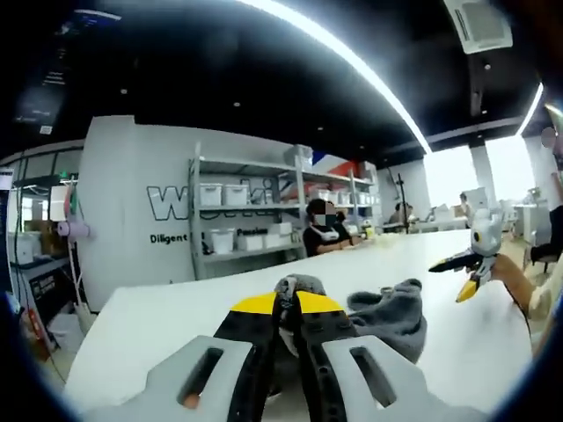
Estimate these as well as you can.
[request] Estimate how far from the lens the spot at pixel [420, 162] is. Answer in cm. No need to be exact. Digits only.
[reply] 500
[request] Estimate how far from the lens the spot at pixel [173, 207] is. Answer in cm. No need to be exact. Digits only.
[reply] 222
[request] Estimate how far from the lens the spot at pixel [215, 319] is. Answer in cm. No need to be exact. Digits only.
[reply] 44
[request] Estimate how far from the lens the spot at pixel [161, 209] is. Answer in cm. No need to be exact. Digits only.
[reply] 211
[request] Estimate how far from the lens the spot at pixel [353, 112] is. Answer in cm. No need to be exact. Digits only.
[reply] 281
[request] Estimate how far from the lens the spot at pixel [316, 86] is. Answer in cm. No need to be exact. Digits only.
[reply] 212
